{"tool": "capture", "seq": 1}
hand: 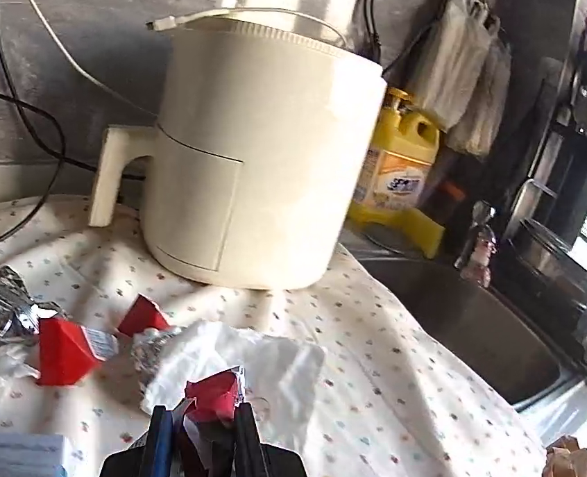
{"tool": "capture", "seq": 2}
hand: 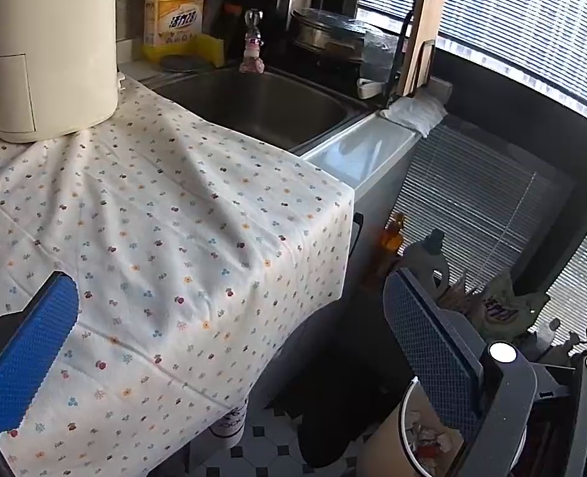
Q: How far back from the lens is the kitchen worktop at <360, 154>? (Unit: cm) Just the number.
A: 57.2
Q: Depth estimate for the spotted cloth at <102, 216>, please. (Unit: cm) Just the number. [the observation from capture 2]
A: 36.3
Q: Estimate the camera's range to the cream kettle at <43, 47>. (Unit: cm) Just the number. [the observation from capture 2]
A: 34.8
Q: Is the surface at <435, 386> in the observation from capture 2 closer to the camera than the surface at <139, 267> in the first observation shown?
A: Yes.
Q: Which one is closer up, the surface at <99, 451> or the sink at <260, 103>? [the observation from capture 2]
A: surface at <99, 451>
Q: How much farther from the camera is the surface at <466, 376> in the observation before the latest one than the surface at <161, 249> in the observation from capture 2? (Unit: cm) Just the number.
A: 5.5
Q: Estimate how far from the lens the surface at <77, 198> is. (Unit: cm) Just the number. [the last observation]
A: 37.4
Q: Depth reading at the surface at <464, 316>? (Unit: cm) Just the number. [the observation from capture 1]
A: 70.8
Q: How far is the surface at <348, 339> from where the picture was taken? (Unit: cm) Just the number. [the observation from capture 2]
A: 124.4
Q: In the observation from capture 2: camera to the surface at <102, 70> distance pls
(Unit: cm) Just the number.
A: 44.1
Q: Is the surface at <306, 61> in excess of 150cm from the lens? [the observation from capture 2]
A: No.
